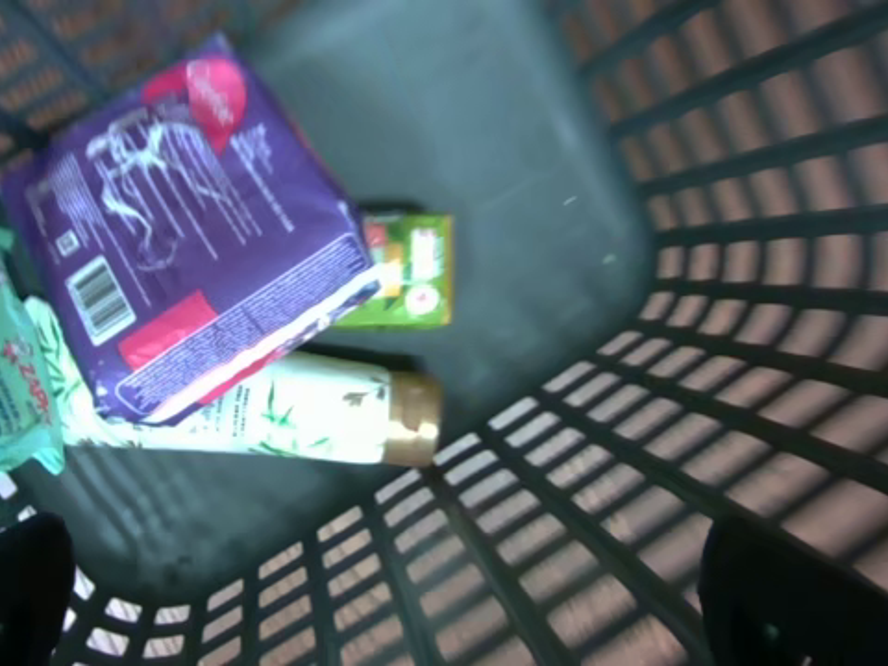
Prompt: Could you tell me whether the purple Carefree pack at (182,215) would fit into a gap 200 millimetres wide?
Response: yep

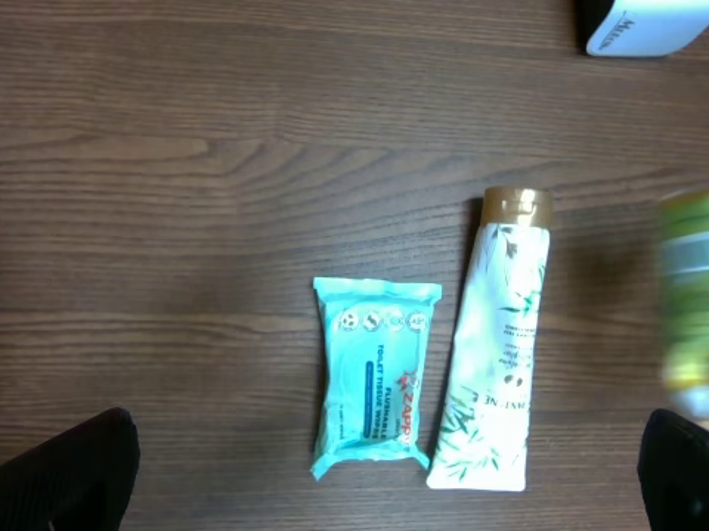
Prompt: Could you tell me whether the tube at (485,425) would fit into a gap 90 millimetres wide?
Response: yep

